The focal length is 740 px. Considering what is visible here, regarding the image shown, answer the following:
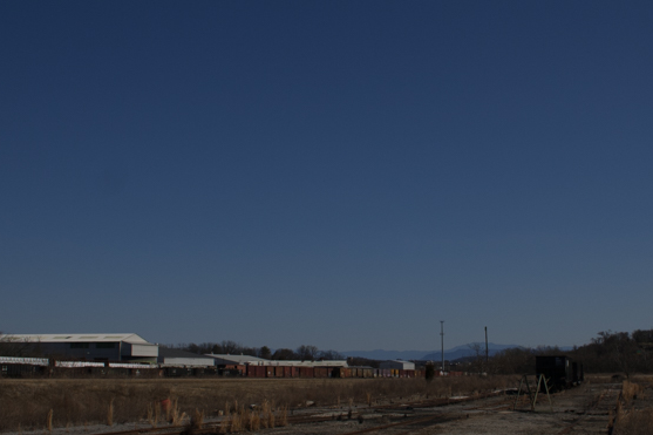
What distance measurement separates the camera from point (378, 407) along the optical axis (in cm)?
3640

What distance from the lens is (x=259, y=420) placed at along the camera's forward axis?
80.1 ft

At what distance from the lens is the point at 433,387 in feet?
189

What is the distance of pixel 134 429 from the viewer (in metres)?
23.9

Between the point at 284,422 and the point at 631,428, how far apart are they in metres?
12.7

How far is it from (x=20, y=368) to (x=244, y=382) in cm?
2474

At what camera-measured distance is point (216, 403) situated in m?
37.0

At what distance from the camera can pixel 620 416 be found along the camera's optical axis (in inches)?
859

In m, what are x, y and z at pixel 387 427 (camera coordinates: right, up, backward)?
(1.96, -6.68, -23.27)

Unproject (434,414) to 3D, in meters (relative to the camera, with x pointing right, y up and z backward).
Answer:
(4.44, -8.10, -29.88)

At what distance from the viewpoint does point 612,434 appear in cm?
1918

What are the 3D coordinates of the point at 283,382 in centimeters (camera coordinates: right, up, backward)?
(-431, -1715, -7680)

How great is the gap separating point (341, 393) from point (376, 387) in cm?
371

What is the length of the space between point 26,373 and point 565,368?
52.1 metres

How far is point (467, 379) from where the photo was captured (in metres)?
72.6

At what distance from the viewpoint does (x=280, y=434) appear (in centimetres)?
2163
